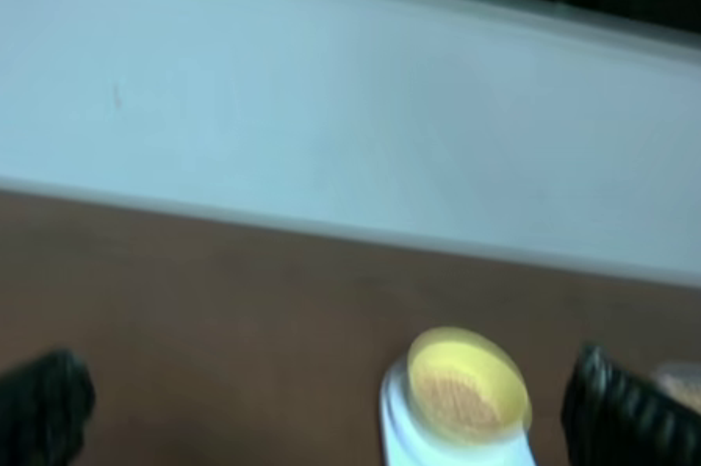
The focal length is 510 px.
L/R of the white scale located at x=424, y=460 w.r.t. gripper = right
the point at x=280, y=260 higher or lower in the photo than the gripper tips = higher
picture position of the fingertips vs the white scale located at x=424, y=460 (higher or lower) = higher
